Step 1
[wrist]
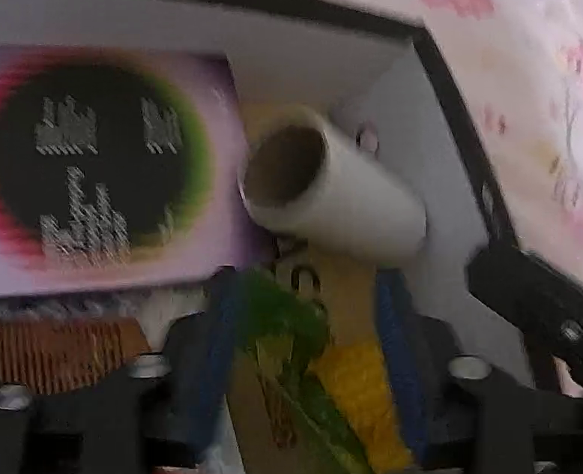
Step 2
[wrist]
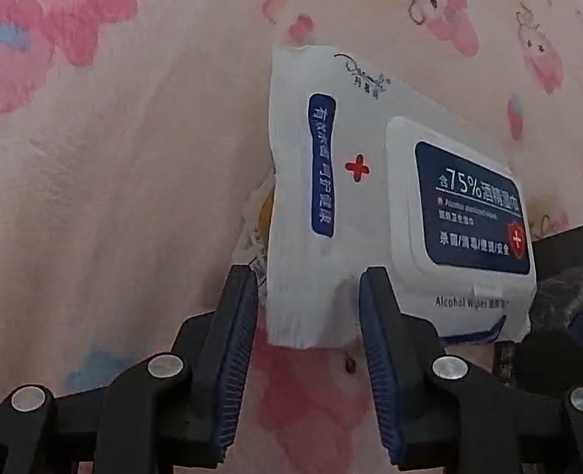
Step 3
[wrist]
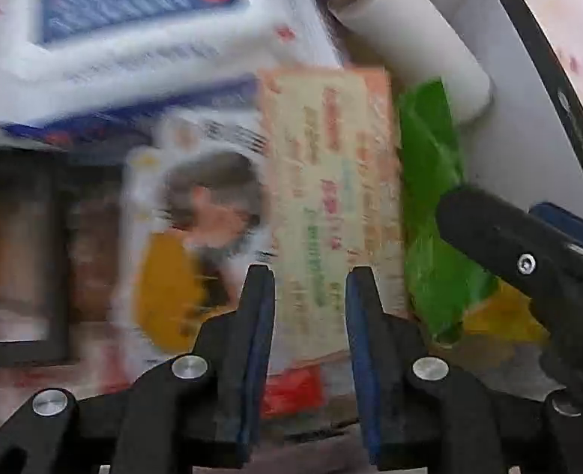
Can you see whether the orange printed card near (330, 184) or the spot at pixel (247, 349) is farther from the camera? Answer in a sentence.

Of the orange printed card near (330, 184) and the spot at pixel (247, 349), the more remote from the camera is the orange printed card near (330, 184).

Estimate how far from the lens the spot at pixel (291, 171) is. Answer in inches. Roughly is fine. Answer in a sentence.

Measured from the camera, the spot at pixel (291, 171) is 6 inches away.

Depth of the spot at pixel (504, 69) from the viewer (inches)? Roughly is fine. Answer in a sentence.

The image puts the spot at pixel (504, 69) at a depth of 9 inches.

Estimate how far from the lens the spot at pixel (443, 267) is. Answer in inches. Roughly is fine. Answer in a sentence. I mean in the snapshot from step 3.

The camera is separated from the spot at pixel (443, 267) by 6 inches.

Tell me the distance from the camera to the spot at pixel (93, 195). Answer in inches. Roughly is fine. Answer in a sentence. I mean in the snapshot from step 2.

From where the picture was taken, the spot at pixel (93, 195) is about 4 inches away.

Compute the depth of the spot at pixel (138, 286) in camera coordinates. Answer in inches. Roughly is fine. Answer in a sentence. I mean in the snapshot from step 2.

The spot at pixel (138, 286) lies at roughly 4 inches from the camera.

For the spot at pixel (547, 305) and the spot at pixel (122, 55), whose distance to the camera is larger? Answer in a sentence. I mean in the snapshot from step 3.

Of the spot at pixel (547, 305) and the spot at pixel (122, 55), the camera is farther from the spot at pixel (122, 55).

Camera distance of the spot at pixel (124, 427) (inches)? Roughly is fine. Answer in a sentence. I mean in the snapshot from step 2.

The distance between the camera and the spot at pixel (124, 427) comes out to 3 inches.

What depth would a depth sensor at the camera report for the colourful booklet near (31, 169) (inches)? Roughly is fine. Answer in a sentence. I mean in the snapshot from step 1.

In camera coordinates, the colourful booklet near (31, 169) has a depth of 6 inches.

